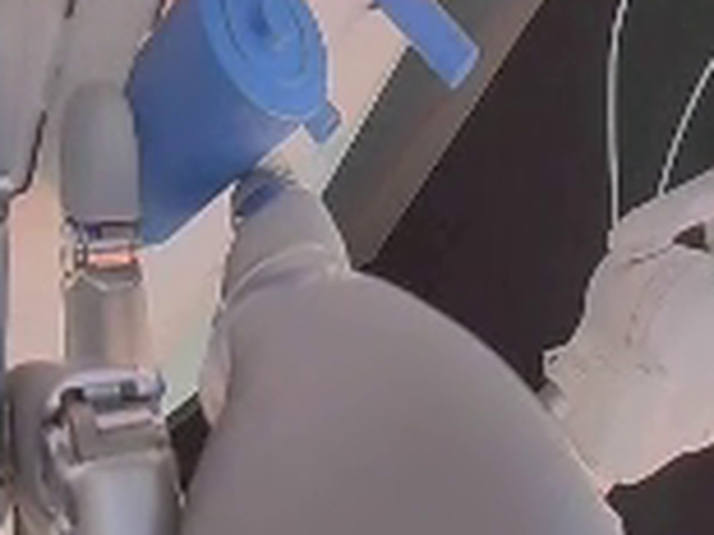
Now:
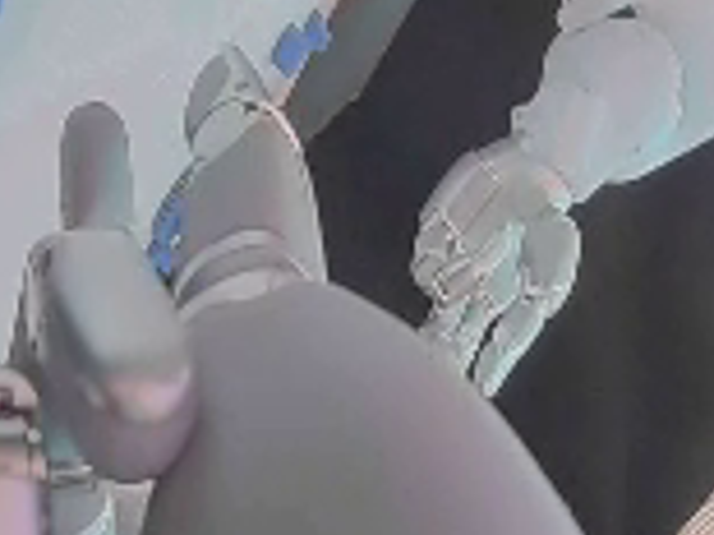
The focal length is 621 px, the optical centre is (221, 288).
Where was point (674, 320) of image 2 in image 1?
out of view
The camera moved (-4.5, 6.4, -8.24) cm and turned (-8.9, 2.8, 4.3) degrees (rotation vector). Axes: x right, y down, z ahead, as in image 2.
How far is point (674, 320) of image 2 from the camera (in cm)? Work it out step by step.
In image 1: out of view, so can't triangulate
Depth ≈ 92.7 cm
